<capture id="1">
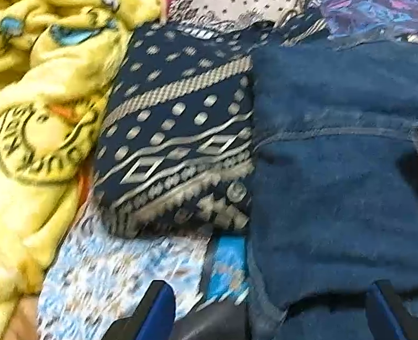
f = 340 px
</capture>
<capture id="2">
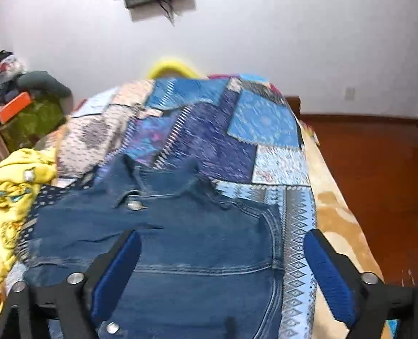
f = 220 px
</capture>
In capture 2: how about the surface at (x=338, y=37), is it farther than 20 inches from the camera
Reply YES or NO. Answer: YES
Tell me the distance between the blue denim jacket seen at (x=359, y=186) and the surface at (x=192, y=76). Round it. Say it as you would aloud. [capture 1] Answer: Six inches
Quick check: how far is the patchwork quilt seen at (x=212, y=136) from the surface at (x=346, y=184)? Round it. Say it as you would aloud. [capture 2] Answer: Thirty-six inches
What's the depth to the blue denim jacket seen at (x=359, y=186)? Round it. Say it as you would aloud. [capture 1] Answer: Seven inches
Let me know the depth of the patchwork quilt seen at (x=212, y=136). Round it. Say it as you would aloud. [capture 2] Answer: Twenty-two inches
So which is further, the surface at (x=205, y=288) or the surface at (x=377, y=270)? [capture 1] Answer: The surface at (x=205, y=288)
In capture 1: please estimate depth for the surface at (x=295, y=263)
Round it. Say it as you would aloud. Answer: Seven inches
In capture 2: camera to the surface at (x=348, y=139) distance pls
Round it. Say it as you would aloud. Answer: Fifty-two inches
